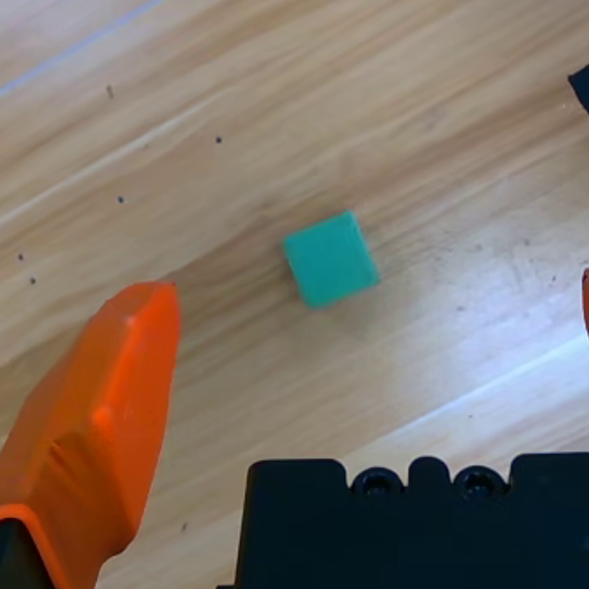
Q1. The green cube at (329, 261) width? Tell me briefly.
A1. Looks like 4.1 centimetres.

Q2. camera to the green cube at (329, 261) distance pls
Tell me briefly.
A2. The depth is 34.8 centimetres.

